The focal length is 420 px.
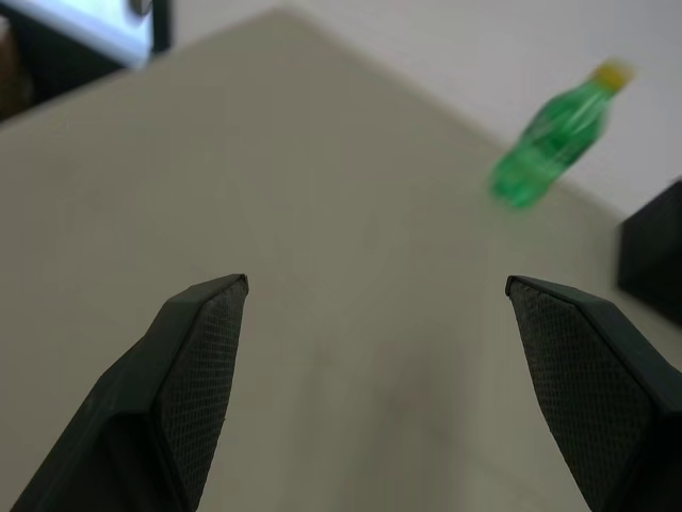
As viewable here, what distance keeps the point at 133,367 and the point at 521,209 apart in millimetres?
553

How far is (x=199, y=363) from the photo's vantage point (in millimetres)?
72

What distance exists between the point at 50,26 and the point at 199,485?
1.14 meters

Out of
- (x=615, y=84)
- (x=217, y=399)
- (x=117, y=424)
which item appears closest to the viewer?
(x=117, y=424)

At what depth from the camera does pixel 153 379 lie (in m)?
0.06

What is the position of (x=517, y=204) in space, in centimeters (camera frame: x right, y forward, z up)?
(21.7, 51.7, 6.7)

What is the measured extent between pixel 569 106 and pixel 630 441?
46.1cm

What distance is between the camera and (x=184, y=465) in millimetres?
65

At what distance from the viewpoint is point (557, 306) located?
0.266 feet

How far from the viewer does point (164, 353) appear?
6.5cm

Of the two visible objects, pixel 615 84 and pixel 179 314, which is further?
pixel 615 84

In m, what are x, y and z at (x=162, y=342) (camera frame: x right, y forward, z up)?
(-0.028, 0.067, -0.013)

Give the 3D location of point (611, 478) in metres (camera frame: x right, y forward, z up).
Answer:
(0.042, 0.065, -0.034)

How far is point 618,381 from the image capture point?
0.06 meters

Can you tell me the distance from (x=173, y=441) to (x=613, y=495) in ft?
0.22

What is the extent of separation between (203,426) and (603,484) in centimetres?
6.7

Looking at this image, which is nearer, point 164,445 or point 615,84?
point 164,445

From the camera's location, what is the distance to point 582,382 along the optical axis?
0.240 feet

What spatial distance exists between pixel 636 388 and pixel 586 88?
0.47 meters

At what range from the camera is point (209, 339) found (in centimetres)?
7.7

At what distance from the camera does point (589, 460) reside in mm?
71

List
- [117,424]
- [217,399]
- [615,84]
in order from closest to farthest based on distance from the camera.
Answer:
[117,424] < [217,399] < [615,84]

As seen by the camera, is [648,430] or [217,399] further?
[217,399]
